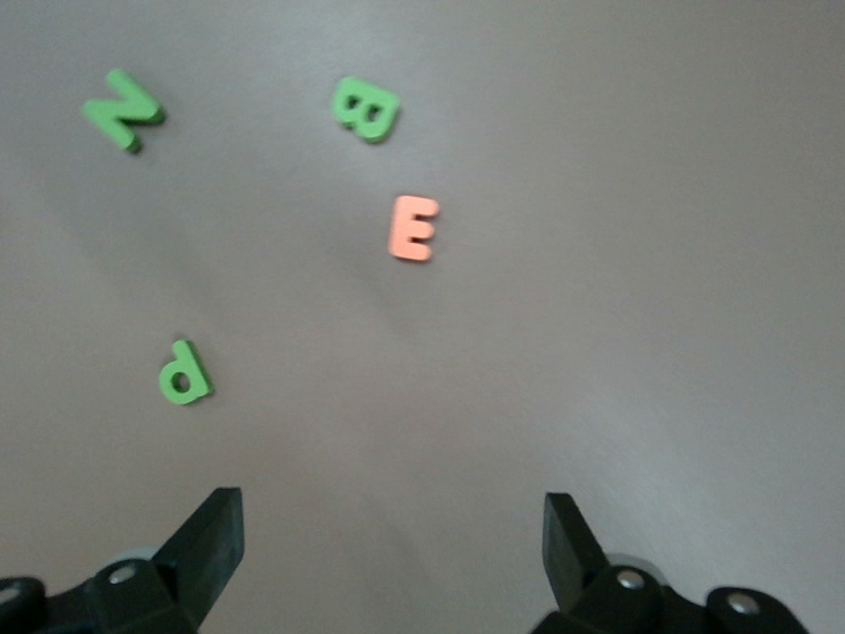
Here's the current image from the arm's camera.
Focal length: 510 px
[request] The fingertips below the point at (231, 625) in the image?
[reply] no
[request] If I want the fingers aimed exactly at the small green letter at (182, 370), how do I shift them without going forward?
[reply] left by 0.121 m, then up by 0.027 m
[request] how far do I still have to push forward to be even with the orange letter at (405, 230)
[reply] 0.110 m
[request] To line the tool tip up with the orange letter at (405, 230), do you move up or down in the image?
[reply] up
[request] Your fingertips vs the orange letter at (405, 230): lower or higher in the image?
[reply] lower
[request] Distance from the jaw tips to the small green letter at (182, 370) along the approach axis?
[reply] 0.113 m
